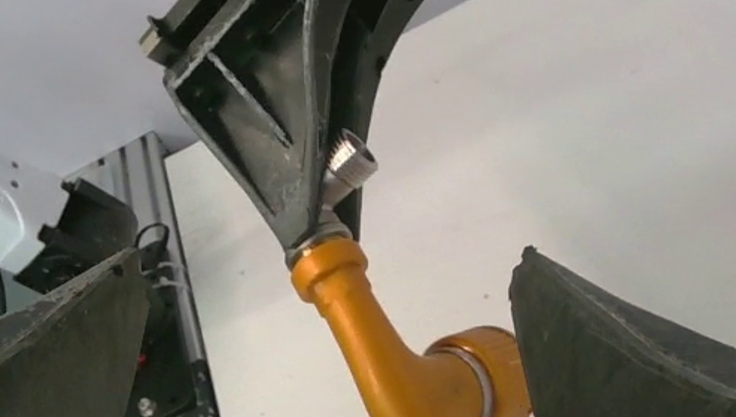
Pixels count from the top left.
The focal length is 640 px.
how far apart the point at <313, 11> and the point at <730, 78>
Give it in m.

Approximately 0.459 m

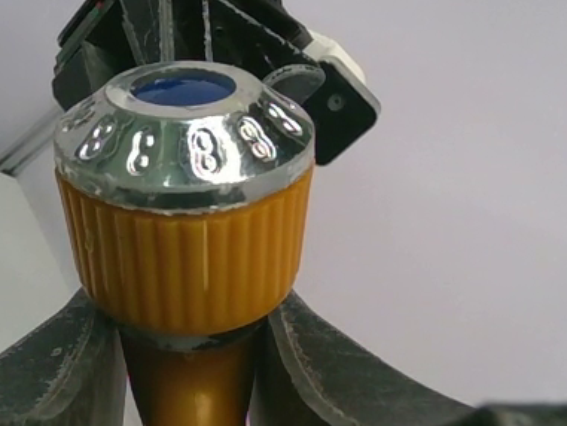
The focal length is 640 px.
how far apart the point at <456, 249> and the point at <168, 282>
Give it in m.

Approximately 0.721 m

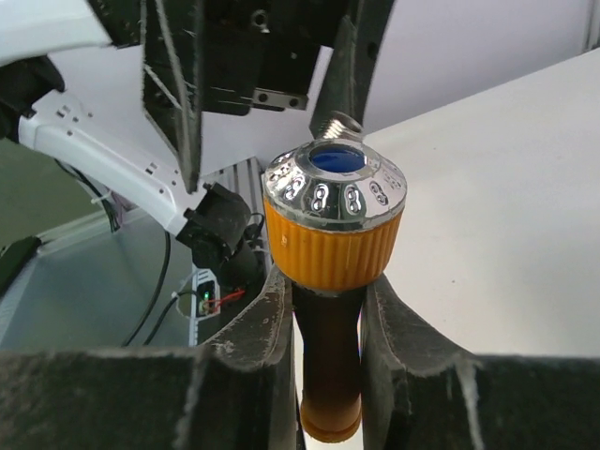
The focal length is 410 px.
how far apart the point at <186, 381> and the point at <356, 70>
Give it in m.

Approximately 0.199 m

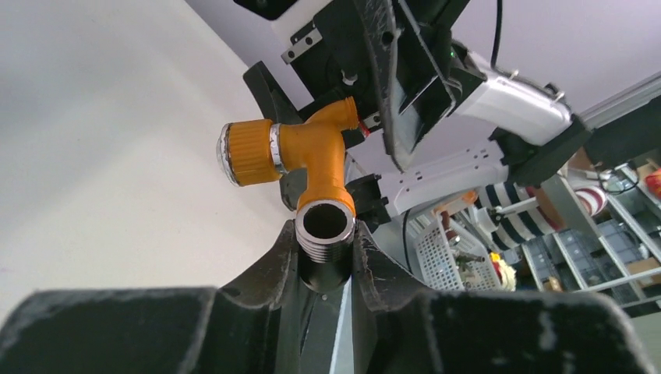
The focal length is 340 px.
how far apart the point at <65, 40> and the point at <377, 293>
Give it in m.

Approximately 0.548 m

